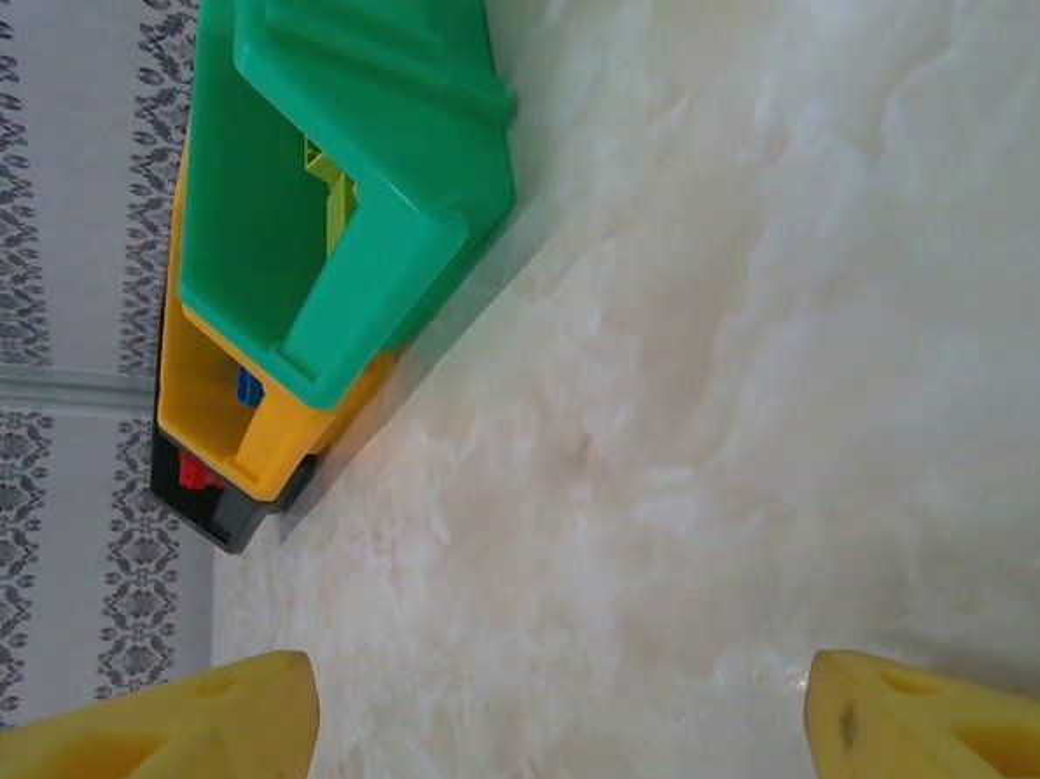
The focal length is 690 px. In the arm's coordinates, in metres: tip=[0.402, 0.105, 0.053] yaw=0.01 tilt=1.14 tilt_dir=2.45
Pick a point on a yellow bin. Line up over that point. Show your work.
Yellow bin: at (254, 446)
Where the gripper would land: (778, 659)
Error right in the picture ~ -0.260 m
Error up in the picture ~ 0.067 m
Picture right, in the arm's axes = (cos(yaw), sin(yaw)) = (cos(0.01), sin(0.01)) = (1.000, 0.010)
Picture up, in the arm's axes = (-sin(yaw), cos(yaw)) = (-0.010, 1.000)
Move = error right * picture right + error up * picture up = -0.260 * (1.000, 0.010) + 0.067 * (-0.010, 1.000) = (-0.261, 0.064) m
Goal = tip + move = (0.402, 0.105) + (-0.261, 0.064) = (0.141, 0.169) m
Distance to move = sqrt((-0.261)**2 + 0.064**2) = 0.269 m
Lined up to begin with (within 0.02 m)? 0.269 >= 0.02, so no
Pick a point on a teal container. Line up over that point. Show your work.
Teal container: at (387, 82)
Where the gripper would land: (778, 659)
Error right in the picture ~ -0.081 m
Error up in the picture ~ 0.143 m
Picture right, in the arm's axes = (cos(yaw), sin(yaw)) = (cos(0.01), sin(0.01)) = (1.000, 0.010)
Picture up, in the arm's axes = (-sin(yaw), cos(yaw)) = (-0.010, 1.000)
Move = error right * picture right + error up * picture up = -0.081 * (1.000, 0.010) + 0.143 * (-0.010, 1.000) = (-0.082, 0.142) m
Goal = tip + move = (0.402, 0.105) + (-0.082, 0.142) = (0.320, 0.247) m
Distance to move = sqrt((-0.082)**2 + 0.142**2) = 0.164 m
Lined up to begin with (within 0.02 m)? 0.164 >= 0.02, so no
